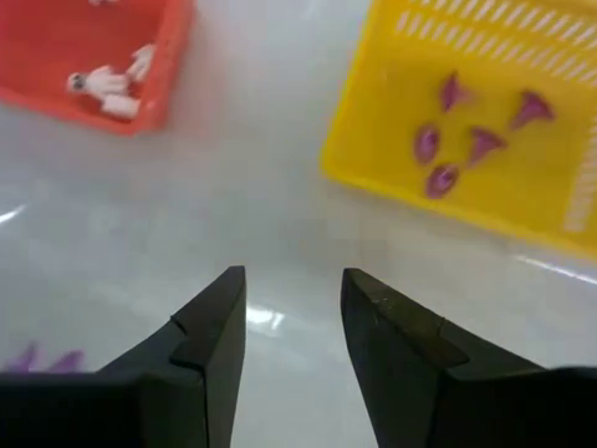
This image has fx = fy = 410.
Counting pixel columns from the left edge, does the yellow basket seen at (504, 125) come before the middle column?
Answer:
no
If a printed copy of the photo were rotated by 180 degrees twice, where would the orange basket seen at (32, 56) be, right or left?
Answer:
left
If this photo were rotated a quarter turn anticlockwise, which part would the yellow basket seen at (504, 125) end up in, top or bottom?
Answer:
top
